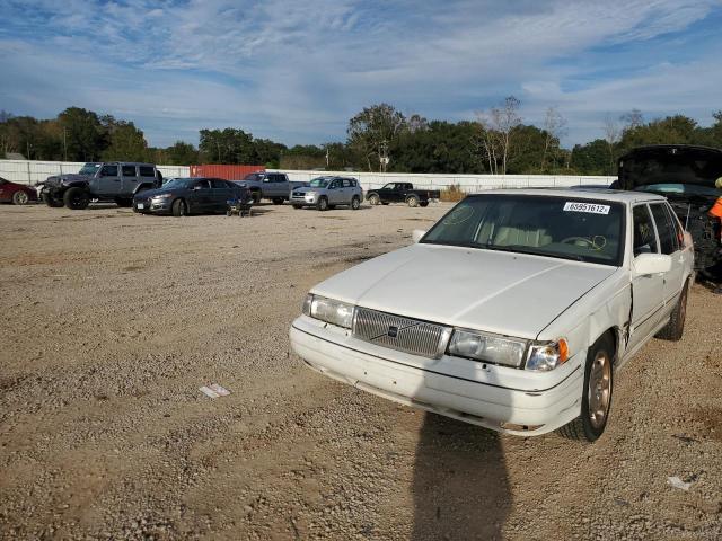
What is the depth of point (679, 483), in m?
2.94
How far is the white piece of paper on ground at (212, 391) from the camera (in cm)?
403.1
